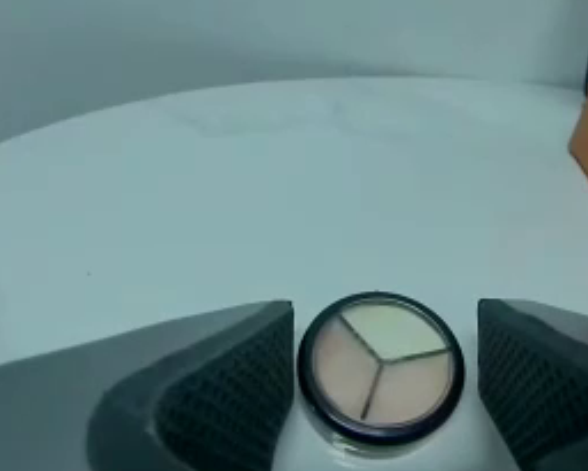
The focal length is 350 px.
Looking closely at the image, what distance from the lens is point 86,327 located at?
0.131 metres

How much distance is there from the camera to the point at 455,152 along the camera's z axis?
0.716 ft

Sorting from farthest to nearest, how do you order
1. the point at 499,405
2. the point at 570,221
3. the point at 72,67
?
the point at 72,67 → the point at 570,221 → the point at 499,405

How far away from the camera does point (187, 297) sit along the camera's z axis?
0.465ft

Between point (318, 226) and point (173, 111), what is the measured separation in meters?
0.165

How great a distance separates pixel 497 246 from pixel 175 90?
13.19 inches

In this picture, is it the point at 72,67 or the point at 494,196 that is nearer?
the point at 494,196

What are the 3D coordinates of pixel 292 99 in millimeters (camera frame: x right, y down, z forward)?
(-4, -113, 281)

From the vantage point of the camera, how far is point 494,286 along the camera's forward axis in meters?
0.138

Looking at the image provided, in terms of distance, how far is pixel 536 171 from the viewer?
0.656 feet

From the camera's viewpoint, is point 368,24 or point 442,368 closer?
point 442,368

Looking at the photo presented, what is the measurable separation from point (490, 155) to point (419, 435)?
200 mm

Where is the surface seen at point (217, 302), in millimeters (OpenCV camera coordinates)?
(-30, 26, 141)

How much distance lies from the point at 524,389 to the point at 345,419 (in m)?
0.045

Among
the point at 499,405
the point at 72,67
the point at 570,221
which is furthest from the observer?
the point at 72,67

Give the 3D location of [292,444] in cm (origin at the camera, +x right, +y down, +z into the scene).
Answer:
(-0.3, 6.2, 10.3)

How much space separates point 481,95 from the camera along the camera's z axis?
12.04 inches

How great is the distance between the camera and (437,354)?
0.102m

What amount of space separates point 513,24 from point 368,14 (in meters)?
0.187

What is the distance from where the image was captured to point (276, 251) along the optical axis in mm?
159

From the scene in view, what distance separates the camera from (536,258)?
146mm

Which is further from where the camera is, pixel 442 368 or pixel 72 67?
pixel 72 67

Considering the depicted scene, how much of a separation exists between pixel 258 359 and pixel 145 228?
0.348 ft
